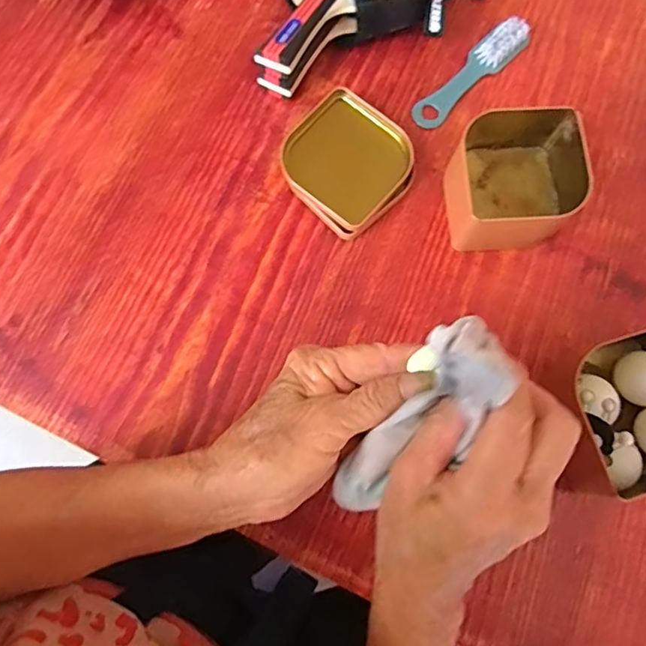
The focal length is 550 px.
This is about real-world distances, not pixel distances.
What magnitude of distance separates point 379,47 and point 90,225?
1.013ft

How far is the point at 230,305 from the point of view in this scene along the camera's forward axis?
439mm

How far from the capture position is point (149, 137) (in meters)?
0.471

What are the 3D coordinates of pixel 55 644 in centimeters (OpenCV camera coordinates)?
(-12.9, 15.4, 28.5)

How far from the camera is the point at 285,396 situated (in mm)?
272

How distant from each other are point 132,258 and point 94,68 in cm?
19.4

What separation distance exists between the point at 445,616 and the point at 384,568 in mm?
38

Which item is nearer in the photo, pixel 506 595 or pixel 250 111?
pixel 506 595

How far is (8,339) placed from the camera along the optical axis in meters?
0.433

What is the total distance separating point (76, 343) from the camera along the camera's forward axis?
1.417 feet

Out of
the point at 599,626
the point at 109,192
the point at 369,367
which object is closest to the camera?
the point at 369,367

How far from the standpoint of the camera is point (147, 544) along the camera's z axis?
295 mm

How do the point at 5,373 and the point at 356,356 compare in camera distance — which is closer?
the point at 356,356

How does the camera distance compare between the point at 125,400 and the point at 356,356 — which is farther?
the point at 125,400

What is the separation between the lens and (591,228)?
457 mm

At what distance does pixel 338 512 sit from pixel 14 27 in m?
0.518

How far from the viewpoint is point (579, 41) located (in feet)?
1.652

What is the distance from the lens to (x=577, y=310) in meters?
0.441

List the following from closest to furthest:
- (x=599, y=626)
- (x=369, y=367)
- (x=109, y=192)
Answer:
(x=369, y=367) < (x=599, y=626) < (x=109, y=192)

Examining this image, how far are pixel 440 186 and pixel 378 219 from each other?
65mm

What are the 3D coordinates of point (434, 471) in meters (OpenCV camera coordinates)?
(0.052, 0.067, 0.261)

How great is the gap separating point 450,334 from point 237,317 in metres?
0.219

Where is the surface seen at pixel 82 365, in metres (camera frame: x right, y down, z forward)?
(-0.184, 0.031, 0.429)
